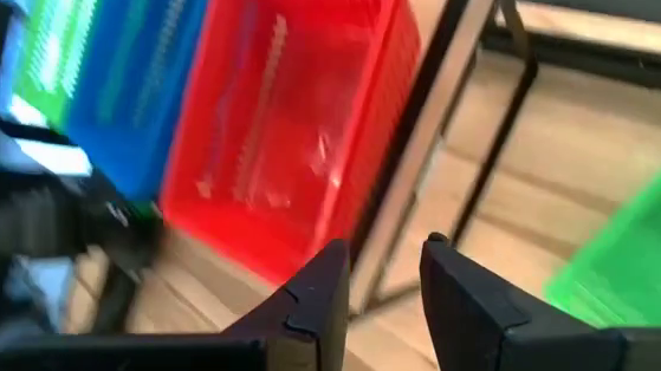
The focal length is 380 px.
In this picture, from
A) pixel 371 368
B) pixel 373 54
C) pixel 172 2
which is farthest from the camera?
pixel 371 368

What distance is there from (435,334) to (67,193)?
21.58 inches

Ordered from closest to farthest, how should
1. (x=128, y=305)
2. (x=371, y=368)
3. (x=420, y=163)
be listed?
(x=420, y=163) < (x=371, y=368) < (x=128, y=305)

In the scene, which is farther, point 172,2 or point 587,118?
point 172,2

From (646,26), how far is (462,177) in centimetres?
17.3

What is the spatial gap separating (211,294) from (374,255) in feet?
1.229

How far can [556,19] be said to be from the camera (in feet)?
0.970

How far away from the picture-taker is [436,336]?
0.289ft

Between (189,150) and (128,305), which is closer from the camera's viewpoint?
(189,150)

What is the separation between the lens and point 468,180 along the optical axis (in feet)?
1.116

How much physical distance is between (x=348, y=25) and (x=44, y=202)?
1.440 ft

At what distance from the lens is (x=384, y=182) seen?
190 mm

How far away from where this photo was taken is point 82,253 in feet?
1.650

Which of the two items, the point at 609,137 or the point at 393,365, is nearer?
the point at 609,137

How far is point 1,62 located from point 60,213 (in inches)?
17.45

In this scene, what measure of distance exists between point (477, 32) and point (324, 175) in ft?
0.398

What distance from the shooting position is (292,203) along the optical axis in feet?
0.860

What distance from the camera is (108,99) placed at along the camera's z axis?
339mm

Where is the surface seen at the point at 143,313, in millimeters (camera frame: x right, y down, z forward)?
(-287, 198, 599)

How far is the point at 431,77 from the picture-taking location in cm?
17.8

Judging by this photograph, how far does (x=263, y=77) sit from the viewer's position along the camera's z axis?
0.277 m

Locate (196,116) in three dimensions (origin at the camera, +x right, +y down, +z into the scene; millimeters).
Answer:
(-85, -44, 249)

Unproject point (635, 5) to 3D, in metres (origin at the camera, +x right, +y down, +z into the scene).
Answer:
(0.230, -0.136, 0.275)
